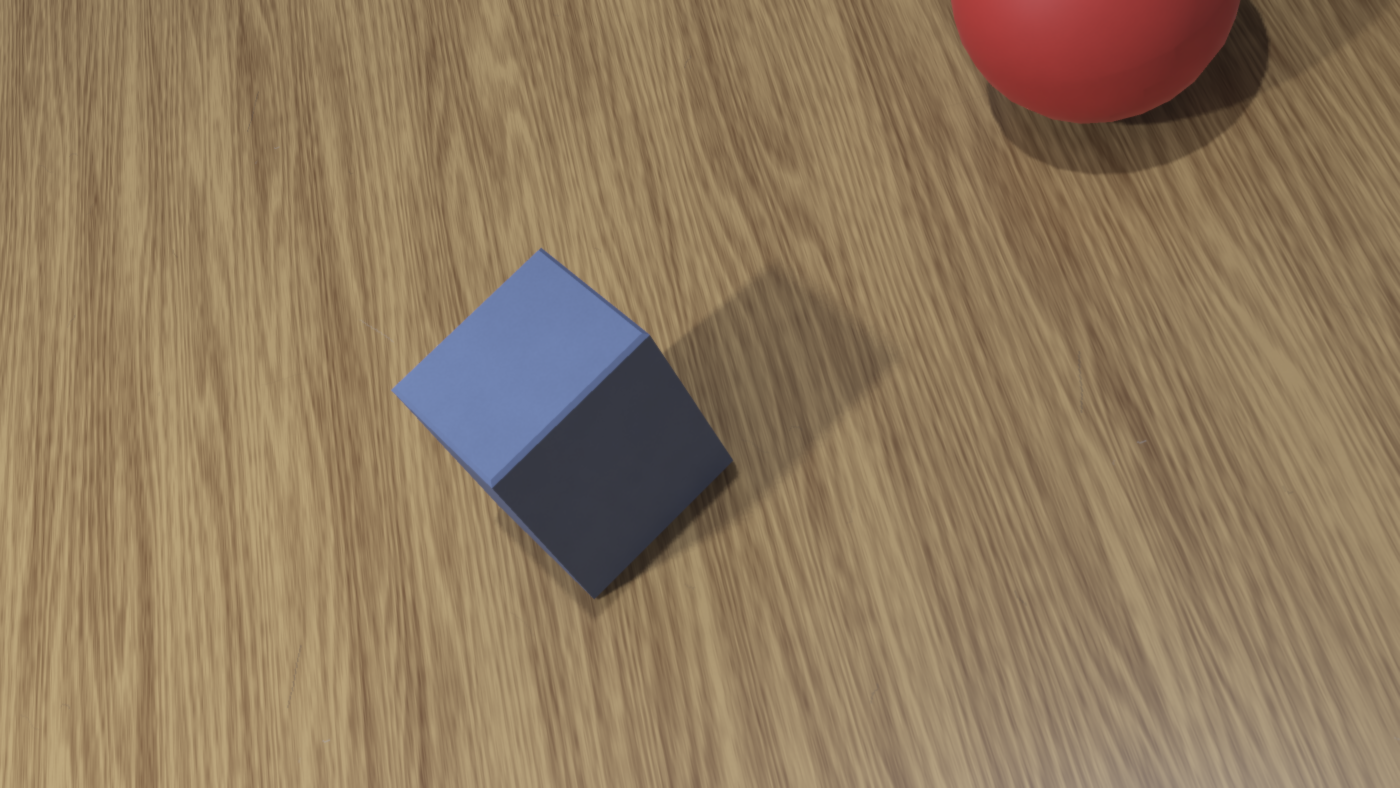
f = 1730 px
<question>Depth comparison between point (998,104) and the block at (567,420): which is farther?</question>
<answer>point (998,104)</answer>
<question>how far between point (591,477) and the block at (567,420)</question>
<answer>25 mm</answer>
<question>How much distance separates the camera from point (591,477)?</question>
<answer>472 mm</answer>
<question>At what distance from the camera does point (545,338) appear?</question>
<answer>466 mm</answer>
